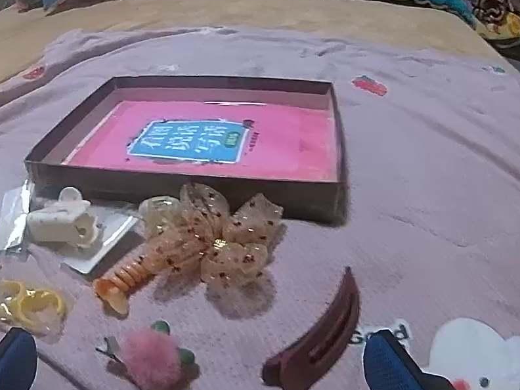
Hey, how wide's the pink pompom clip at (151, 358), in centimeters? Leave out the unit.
4
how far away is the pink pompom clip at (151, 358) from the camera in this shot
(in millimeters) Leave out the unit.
225
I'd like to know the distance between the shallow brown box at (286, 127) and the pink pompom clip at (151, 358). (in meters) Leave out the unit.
0.33
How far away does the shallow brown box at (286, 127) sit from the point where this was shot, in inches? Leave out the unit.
18
